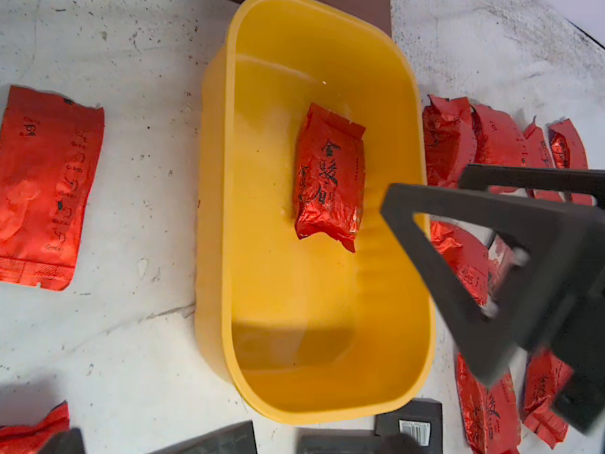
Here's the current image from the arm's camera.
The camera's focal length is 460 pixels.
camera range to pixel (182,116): 12.0 in
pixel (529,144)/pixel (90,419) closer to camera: Pixel (90,419)
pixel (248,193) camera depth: 12.8 in
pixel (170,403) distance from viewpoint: 11.0 in
